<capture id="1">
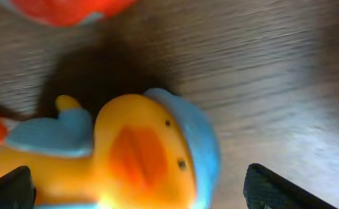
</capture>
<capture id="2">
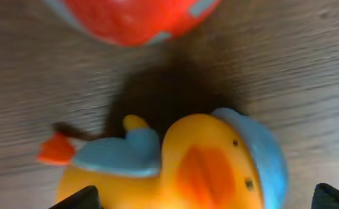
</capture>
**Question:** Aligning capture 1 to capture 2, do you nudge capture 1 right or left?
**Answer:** Right

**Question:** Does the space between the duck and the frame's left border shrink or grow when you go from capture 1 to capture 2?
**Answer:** Grow

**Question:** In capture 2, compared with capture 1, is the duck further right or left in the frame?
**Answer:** Right

